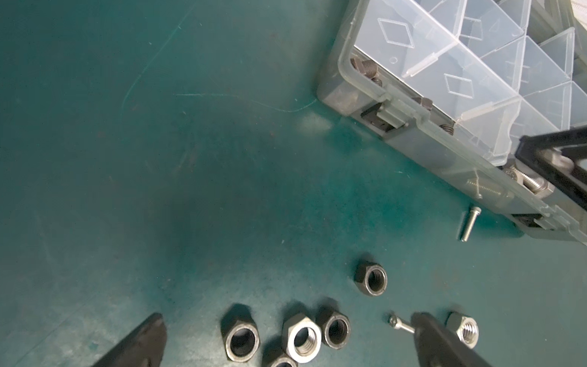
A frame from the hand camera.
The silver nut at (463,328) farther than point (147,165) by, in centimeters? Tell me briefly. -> Close to 6.6 cm.
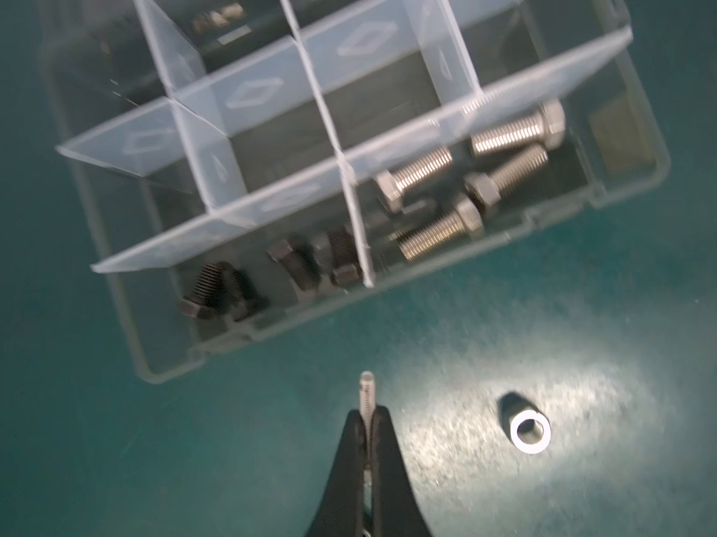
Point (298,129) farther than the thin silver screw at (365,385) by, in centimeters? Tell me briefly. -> Close to 11.2 cm.
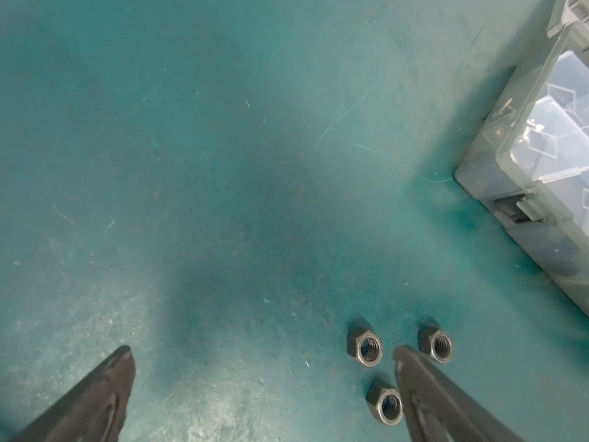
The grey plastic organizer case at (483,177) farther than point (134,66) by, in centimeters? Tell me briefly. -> Close to 6.2 cm.
